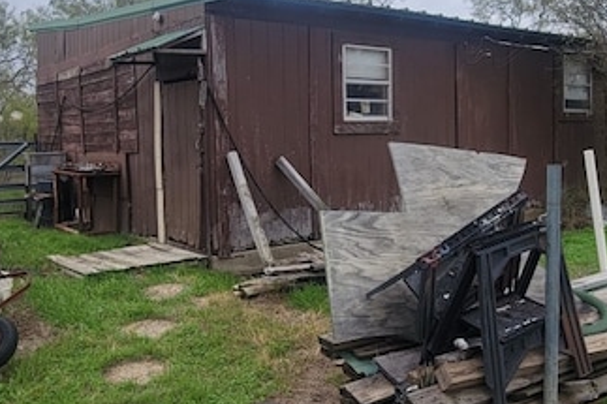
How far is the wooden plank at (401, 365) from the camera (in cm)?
295.9
